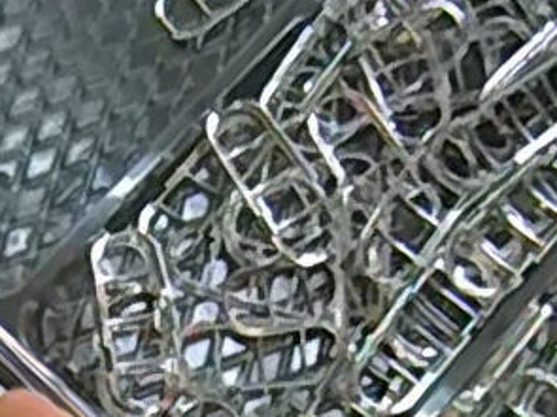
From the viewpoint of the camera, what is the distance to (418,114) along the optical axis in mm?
351

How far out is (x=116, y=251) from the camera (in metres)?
0.343

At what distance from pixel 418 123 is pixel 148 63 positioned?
8.5 cm

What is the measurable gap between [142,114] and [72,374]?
0.082 meters

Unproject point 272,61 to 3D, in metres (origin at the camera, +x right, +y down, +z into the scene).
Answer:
(-0.002, -0.044, 0.350)

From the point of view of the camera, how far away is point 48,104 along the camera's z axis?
1.159 feet

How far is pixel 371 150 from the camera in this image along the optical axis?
35.3cm

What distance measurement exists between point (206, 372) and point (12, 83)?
0.348ft

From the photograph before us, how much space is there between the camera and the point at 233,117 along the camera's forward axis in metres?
0.344

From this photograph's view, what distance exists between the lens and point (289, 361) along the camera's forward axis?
34.8 cm

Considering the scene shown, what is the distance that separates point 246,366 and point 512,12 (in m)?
0.132

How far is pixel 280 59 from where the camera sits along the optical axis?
0.350 metres

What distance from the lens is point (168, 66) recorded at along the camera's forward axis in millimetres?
359

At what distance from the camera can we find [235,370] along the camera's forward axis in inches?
13.61

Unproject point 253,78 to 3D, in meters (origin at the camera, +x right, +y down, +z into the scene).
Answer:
(-0.007, -0.039, 0.347)

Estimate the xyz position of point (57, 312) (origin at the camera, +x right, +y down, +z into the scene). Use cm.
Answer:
(-6.5, 3.1, 34.1)
